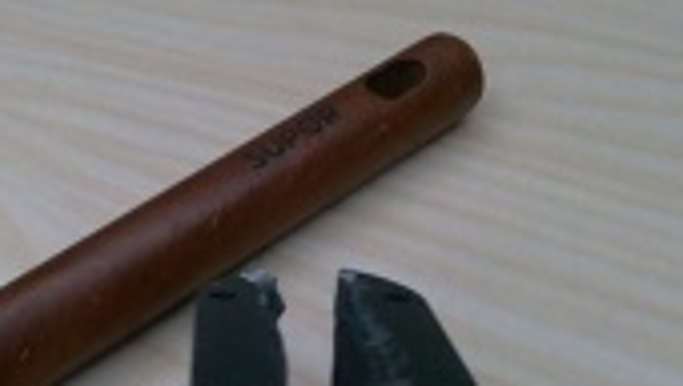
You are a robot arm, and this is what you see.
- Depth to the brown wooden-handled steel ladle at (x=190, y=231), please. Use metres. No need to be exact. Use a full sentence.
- From where the picture was taken, the brown wooden-handled steel ladle at (x=190, y=231) is about 0.15 m away.
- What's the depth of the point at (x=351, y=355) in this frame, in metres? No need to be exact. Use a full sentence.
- From the lens, the point at (x=351, y=355) is about 0.09 m away.
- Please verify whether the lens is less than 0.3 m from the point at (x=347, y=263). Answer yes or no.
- yes
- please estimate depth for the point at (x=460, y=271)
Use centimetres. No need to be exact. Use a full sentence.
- From the viewpoint of this photo, the point at (x=460, y=271) is 16 cm away.
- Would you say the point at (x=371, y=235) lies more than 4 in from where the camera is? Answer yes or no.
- yes
